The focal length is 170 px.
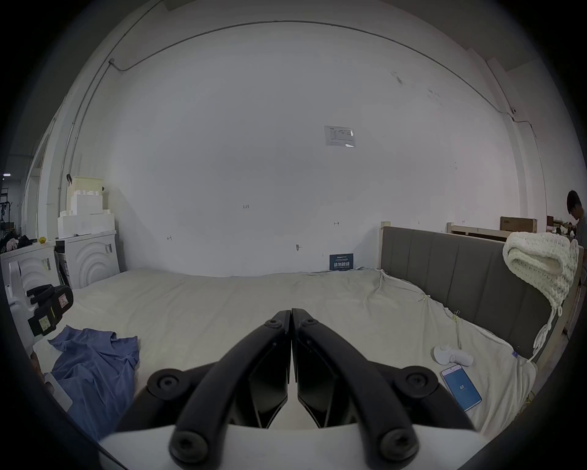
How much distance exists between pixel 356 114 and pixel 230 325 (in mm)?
1552

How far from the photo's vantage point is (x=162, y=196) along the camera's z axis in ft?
3.564

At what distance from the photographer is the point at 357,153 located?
1.130 m

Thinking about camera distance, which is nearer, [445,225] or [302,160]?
[302,160]

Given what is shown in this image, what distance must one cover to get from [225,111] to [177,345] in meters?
1.450

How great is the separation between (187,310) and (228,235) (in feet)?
2.047

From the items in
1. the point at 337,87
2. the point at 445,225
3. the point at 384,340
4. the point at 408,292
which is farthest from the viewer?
the point at 445,225

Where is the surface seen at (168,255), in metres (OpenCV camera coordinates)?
(-0.981, 0.153, 1.131)

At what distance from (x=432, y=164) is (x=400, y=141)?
39.6 cm

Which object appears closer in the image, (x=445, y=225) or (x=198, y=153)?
(x=198, y=153)

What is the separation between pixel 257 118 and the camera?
41.98 inches

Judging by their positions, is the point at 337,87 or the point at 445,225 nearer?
the point at 337,87

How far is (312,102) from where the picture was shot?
3.504 feet

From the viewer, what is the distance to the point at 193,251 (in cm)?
114.0

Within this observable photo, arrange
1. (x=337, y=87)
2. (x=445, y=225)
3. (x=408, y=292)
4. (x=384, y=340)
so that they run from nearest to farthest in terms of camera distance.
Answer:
(x=384, y=340), (x=408, y=292), (x=337, y=87), (x=445, y=225)

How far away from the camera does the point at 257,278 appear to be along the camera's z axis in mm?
1050

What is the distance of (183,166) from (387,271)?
161.6 cm

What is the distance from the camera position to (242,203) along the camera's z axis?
1129 millimetres

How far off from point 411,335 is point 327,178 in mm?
1028

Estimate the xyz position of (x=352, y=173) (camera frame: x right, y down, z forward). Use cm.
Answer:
(41.6, -43.8, 114.5)

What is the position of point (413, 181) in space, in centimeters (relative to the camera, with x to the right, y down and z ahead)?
(98.9, -44.4, 117.1)

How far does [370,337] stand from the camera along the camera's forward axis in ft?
1.494

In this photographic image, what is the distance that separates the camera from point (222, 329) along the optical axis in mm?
516
